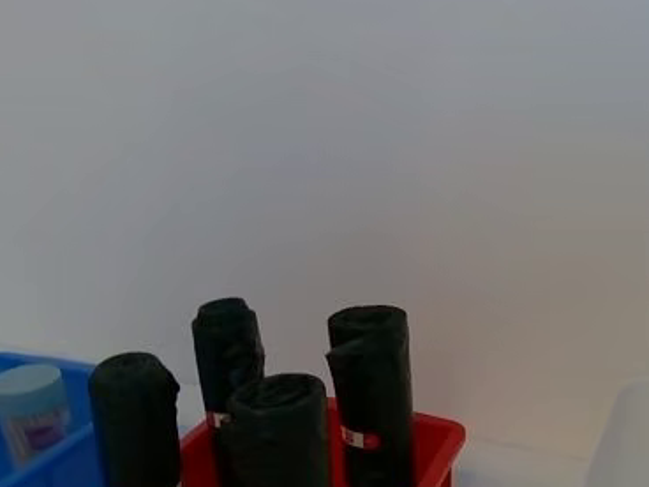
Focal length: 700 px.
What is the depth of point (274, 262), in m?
0.598
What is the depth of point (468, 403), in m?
0.587
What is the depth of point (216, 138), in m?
0.571
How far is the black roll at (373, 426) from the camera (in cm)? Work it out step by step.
Physical span ≈ 4.2 cm
Endpoints: (343, 428), (411, 424)
Span in pixels = √((411 - 343)² + (428 - 424)²) = 68 px
Distance = focal length × physical span / span in pixels = 700 × 4.2 / 68 = 43.2 cm
